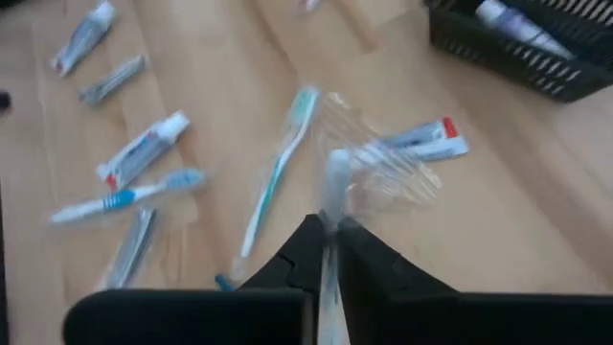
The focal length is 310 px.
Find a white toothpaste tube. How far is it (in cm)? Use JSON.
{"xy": [122, 169], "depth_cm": 29.9}
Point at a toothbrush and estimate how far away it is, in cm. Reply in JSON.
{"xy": [184, 178], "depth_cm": 27.7}
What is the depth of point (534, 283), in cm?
22.0
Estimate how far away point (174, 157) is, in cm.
30.4
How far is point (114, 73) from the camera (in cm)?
34.0
